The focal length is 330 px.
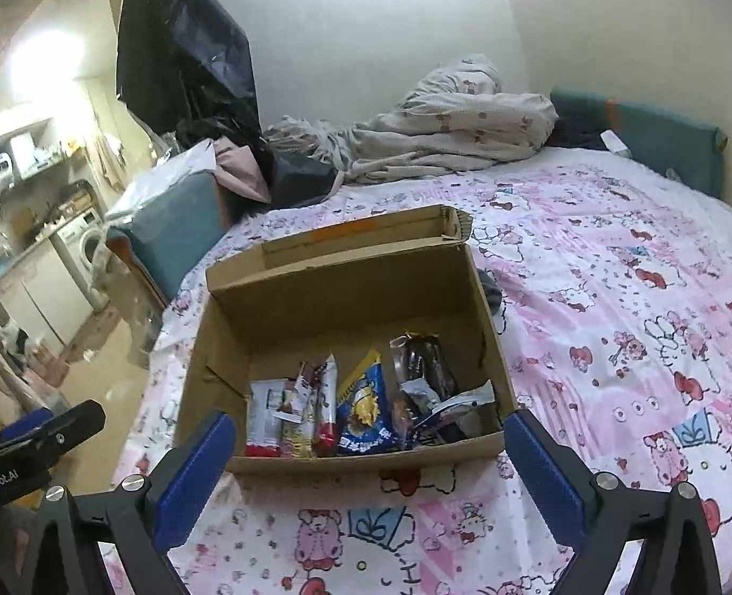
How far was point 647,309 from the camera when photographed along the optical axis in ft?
1.023

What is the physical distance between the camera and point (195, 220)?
755 mm

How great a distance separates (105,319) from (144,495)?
271.5 centimetres

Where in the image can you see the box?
(340,295)

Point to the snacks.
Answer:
(350, 407)

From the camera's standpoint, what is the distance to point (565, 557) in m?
0.157

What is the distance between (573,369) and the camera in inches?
11.39

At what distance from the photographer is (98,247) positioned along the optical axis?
73.3 centimetres

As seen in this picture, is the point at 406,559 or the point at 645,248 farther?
the point at 645,248

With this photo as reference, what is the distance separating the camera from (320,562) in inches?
8.22

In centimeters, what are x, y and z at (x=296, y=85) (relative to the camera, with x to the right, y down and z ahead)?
(-34.8, -106.7, 137.8)

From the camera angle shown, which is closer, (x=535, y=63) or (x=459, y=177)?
(x=459, y=177)

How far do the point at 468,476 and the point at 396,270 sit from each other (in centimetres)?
20.8

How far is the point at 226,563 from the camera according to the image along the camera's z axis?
0.209 meters

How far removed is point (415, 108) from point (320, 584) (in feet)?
3.801

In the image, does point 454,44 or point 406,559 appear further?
point 454,44

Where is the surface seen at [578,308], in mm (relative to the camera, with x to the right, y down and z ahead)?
(266, 10, 352)

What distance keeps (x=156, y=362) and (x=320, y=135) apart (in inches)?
40.57

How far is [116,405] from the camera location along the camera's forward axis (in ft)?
3.715
